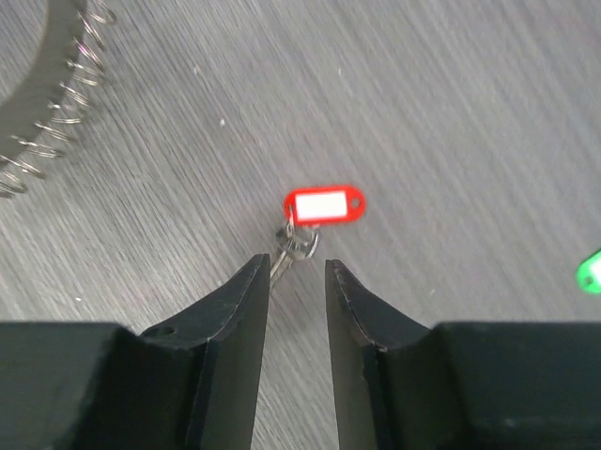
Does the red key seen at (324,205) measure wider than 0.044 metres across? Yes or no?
No.
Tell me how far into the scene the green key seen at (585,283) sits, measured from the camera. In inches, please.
9.2 inches.
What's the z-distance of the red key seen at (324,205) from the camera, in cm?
21.3 centimetres.
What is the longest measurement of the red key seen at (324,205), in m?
0.048 metres.
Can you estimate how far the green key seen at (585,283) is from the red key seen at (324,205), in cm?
17.7 centimetres.
